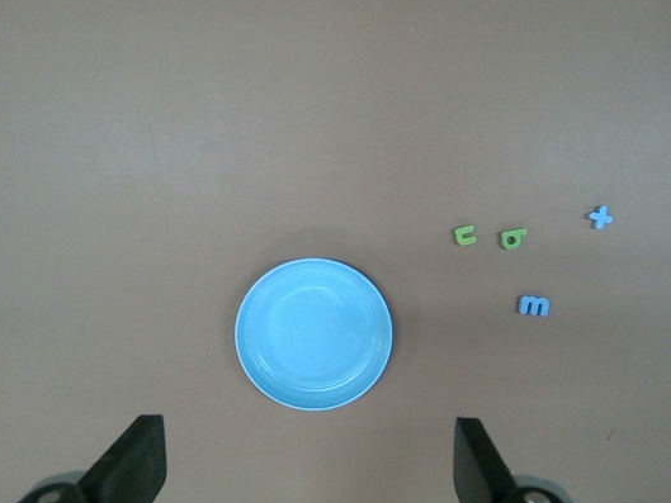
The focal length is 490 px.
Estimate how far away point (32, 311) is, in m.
0.639
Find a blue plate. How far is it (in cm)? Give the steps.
Pixel: (315, 324)
Endpoints: (235, 334), (391, 334)
Size in pixels = 391 − 235 = 156 px
Physical size ≈ 19.9 cm
Depth = focal length × physical size / size in pixels = 490 × 19.9 / 156 = 62.5 cm
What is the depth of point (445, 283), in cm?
64.1
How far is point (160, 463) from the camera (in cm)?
14.9
